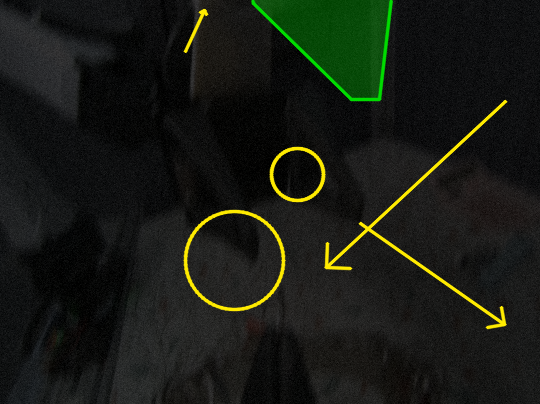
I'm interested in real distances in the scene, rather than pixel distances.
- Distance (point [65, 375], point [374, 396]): 384 mm
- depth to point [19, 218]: 342 mm
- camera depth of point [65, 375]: 372 mm
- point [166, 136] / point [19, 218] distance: 322 mm
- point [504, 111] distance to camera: 502 mm
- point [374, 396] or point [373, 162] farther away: point [373, 162]
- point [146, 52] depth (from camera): 214 mm
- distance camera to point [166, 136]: 144 mm
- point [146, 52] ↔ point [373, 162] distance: 581 mm
